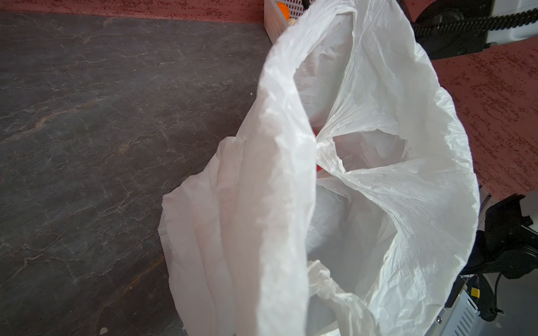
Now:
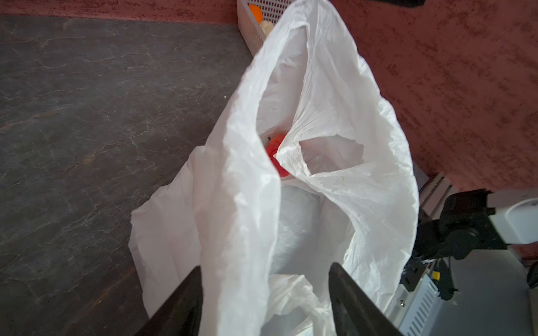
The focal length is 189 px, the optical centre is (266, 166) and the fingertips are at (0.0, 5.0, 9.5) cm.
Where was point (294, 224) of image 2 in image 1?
[319, 224]
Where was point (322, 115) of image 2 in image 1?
[362, 109]
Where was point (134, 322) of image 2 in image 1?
[162, 311]
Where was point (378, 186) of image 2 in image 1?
[428, 184]
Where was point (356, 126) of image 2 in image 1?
[402, 120]
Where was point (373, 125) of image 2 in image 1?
[425, 117]
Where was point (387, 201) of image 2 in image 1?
[438, 201]
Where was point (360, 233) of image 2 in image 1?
[402, 235]
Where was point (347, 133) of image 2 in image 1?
[390, 128]
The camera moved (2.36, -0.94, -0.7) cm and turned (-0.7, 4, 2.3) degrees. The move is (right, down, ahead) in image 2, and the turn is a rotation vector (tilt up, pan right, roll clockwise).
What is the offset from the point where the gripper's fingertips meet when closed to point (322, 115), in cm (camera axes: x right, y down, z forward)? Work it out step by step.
In image 1: (362, 109)
Lens distortion: small
Without the rotation = (362, 109) rotated by (0.7, -4, -2.3) degrees = (344, 105)
Shift in x = 344 - 322 = 22 px
Pixels from centre = 344 - 266 = 78 px
Depth = (focal length · move right - pixels from centre · move ahead) / shift = (189 · 2.36 - 78 · (-0.7)) / 22 = (446.04 - (-54.6)) / 22 = 500.64 / 22 = 22.8 cm
Right of the camera ≈ 6.7 cm
Down from the camera ≈ -5.8 cm
From the fingertips = (right, down, depth) - fingertips = (6.7, -5.8, 22.8) - (0.0, 5.0, 9.5) = (6.7, -10.8, 13.3) cm
Would closing now pinch that exact spot? no
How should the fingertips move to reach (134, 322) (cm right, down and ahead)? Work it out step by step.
In image 1: (162, 311)
Lens distortion: small
Without the rotation = (162, 311) rotated by (0.7, -4, -2.3) degrees = (151, 318)
Shift in x = 151 - 134 = 17 px
Pixels from centre = 151 - 266 = -115 px
Depth = (focal length · move right - pixels from centre · move ahead) / shift = (189 · 2.36 - (-115) · (-0.7)) / 17 = (446.04 - 80.5) / 17 = 365.54 / 17 = 21.5 cm
Right of the camera ≈ -15.2 cm
Down from the camera ≈ 16.6 cm
From the fingertips = (right, down, depth) - fingertips = (-15.2, 16.6, 21.5) - (0.0, 5.0, 9.5) = (-15.2, 11.6, 12.0) cm
Would closing now pinch that exact spot? no
